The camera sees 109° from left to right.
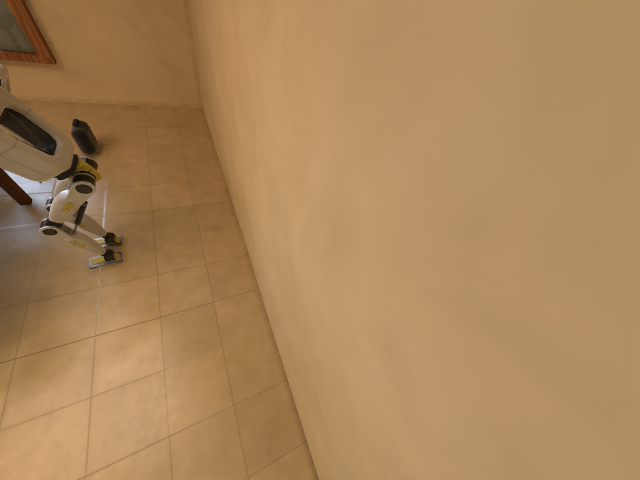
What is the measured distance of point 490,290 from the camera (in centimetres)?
31.5

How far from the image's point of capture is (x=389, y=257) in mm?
482

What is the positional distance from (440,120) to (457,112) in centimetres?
2.5

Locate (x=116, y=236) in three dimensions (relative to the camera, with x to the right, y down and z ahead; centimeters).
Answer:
(-186.5, -3.2, 209.5)

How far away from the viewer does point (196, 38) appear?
2.718m

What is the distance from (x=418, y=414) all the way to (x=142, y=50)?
14.994ft

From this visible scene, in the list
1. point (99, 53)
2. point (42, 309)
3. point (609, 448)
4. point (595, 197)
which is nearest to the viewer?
point (595, 197)

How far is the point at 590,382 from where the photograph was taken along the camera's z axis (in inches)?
9.56

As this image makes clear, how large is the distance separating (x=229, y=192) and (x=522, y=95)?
2902 mm

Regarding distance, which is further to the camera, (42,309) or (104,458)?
(42,309)

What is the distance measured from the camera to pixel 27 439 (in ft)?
4.293

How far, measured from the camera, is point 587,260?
0.227 metres

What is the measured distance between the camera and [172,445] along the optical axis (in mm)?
1431

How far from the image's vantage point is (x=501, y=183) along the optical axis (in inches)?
10.98

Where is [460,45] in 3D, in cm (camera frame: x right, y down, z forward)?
(17.8, -24.6, 28.9)

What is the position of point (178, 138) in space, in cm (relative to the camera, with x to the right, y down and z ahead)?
(-197.9, -141.9, 319.6)

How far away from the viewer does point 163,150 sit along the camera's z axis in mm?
2982

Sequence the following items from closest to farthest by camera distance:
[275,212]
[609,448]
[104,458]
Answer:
[609,448] < [275,212] < [104,458]

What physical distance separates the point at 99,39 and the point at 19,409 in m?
3.829

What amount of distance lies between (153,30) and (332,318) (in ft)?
13.768

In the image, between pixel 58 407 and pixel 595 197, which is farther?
pixel 58 407

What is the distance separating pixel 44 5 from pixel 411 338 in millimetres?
4584

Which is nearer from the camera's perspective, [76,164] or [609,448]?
[609,448]
